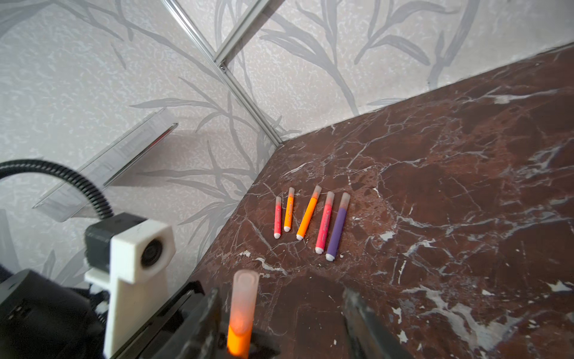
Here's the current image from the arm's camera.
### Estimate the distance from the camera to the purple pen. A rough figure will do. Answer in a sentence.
Seen from the camera, the purple pen lies at a depth of 37 cm.

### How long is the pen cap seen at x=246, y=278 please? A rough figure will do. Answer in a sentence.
The span of the pen cap seen at x=246, y=278 along its longest direction is 4 cm.

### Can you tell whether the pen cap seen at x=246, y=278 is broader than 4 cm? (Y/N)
N

